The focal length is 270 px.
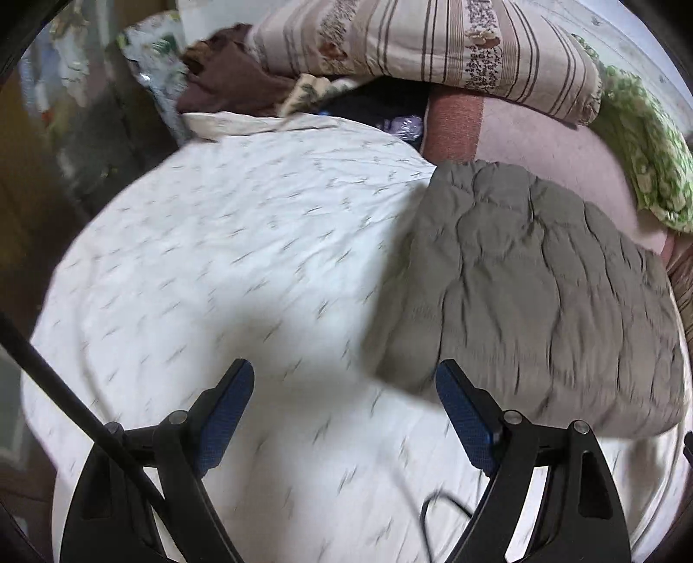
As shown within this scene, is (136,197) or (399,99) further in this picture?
(399,99)

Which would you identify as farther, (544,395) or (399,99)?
(399,99)

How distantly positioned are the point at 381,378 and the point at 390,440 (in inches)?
2.19

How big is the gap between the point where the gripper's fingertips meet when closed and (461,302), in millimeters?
95

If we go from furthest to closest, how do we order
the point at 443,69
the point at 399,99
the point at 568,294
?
the point at 399,99 > the point at 443,69 > the point at 568,294

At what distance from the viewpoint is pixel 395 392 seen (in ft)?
0.706

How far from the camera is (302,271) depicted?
0.934 feet

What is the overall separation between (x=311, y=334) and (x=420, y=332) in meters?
0.112

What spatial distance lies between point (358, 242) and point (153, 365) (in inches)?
10.54

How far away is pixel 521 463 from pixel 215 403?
9.4cm

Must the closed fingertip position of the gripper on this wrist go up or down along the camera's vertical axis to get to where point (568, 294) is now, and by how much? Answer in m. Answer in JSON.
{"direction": "up", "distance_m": 0.031}

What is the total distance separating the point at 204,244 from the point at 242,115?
0.312 metres

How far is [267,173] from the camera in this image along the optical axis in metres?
0.398

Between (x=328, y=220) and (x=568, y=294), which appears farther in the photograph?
(x=328, y=220)

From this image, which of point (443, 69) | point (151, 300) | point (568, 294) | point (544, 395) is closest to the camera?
point (544, 395)

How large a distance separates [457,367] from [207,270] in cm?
28.2

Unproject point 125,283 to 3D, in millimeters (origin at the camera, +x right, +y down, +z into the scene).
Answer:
(-291, -8, 263)

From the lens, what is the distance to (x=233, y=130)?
1.409ft

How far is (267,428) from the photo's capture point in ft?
0.616

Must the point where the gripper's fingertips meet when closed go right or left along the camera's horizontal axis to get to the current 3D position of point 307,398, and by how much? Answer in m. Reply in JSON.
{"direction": "left", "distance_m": 0.031}

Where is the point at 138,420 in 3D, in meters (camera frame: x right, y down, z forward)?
(-0.197, 0.124, 0.173)

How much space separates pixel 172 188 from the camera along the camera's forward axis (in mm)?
378

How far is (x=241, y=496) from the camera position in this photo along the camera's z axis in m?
0.150

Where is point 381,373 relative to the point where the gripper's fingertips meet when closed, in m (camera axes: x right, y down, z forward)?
(0.032, 0.038, 0.094)

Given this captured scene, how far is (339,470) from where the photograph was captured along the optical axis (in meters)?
0.173

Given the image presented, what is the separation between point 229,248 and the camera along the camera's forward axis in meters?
0.303

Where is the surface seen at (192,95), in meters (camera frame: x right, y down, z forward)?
(-0.370, -0.470, 0.434)
